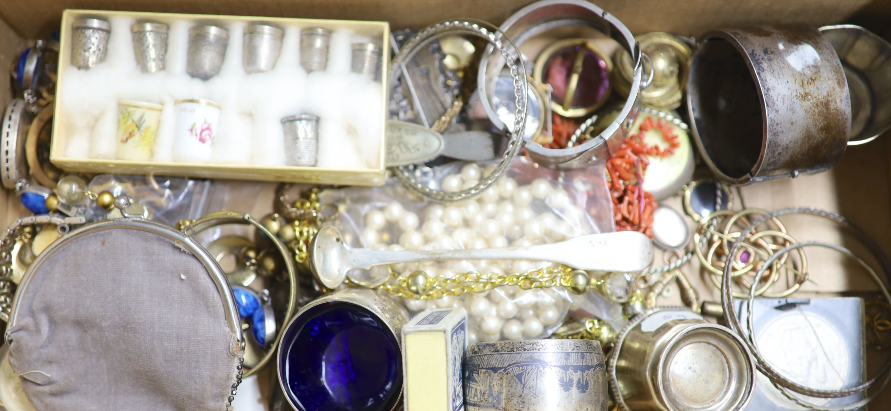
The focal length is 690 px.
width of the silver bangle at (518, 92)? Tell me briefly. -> Best guess: 7.2 centimetres.
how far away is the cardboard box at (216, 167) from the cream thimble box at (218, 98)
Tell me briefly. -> Roughly 2.7 centimetres.
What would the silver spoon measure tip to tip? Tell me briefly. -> around 13.2 centimetres
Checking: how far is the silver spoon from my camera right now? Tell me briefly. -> Roughly 26.8 centimetres.
